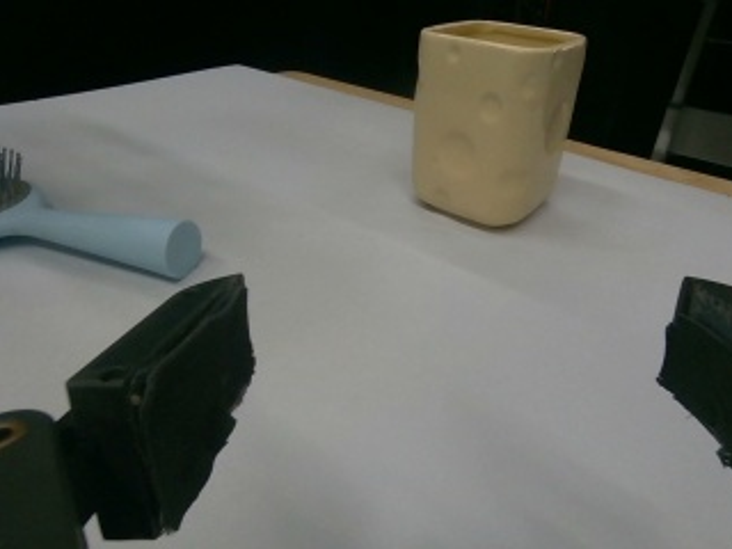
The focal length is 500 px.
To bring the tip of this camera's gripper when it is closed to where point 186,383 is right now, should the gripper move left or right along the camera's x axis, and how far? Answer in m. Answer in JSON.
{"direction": "left", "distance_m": 0.044}

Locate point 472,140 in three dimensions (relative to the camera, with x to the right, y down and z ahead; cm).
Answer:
(6.3, -7.9, 28.9)

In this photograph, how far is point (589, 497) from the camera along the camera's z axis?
0.163 m

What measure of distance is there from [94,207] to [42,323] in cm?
12.1

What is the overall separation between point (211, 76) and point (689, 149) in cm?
154.1

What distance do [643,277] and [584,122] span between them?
1611 mm

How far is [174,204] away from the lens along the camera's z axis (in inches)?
13.51

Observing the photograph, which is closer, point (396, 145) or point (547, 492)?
point (547, 492)

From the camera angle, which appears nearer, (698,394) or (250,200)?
(698,394)

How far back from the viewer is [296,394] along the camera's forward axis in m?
0.204

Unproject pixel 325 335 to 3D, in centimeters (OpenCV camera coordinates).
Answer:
(-1.8, 2.8, 23.4)

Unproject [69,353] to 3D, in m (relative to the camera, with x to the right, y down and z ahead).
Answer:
(-0.127, 0.034, 0.225)

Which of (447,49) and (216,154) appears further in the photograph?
(216,154)

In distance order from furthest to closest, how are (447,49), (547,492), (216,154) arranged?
1. (216,154)
2. (447,49)
3. (547,492)

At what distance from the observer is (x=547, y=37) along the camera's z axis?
0.309 metres

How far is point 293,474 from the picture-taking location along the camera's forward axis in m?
0.174

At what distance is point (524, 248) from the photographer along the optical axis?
11.77 inches

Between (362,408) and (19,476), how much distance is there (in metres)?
0.149

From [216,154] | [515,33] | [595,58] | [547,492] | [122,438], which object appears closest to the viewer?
[122,438]

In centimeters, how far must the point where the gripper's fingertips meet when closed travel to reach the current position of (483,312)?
14.2

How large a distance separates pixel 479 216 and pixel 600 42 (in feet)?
5.096

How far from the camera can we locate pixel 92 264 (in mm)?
284

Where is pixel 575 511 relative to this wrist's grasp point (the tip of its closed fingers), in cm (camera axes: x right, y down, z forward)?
(5.1, 7.2, 4.8)

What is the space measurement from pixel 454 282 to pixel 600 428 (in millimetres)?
109

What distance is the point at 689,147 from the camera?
1.524 meters

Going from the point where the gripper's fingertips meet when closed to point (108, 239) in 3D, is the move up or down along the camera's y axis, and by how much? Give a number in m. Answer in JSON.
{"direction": "up", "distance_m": 0.025}

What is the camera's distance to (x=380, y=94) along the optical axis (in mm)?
595
